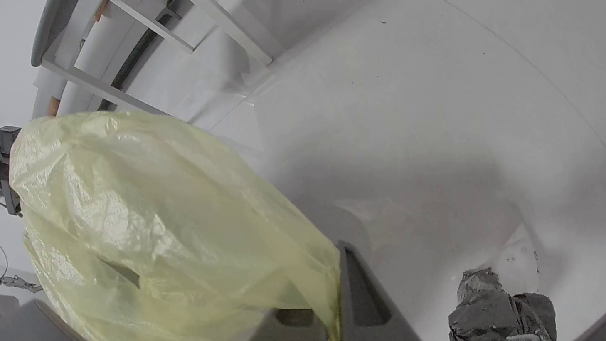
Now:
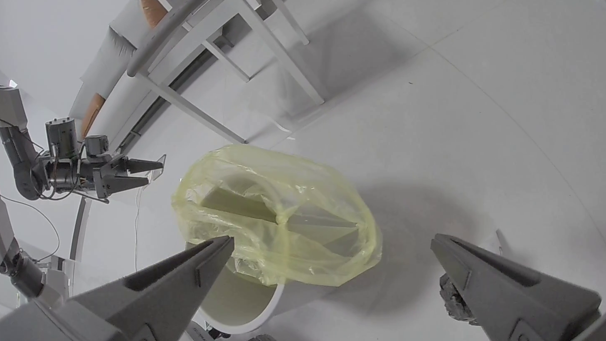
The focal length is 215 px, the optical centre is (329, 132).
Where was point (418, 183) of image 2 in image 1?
[406, 158]
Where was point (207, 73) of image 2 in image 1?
[154, 55]
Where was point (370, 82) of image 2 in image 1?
[331, 27]
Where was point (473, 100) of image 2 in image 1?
[472, 37]
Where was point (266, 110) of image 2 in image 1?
[209, 82]
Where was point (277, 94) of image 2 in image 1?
[221, 61]
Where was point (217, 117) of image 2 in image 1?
[162, 99]
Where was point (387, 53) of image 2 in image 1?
out of view
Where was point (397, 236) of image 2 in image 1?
[382, 239]
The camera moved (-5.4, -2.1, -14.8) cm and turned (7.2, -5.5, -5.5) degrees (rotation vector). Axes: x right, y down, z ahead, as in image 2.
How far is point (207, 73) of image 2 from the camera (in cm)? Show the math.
Match in image 1: (154, 55)
Lens distortion: too large to triangulate
Depth ≈ 133.5 cm
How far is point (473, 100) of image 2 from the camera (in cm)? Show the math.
Match in image 1: (472, 37)
Lens distortion: too large to triangulate
Depth ≈ 44.0 cm
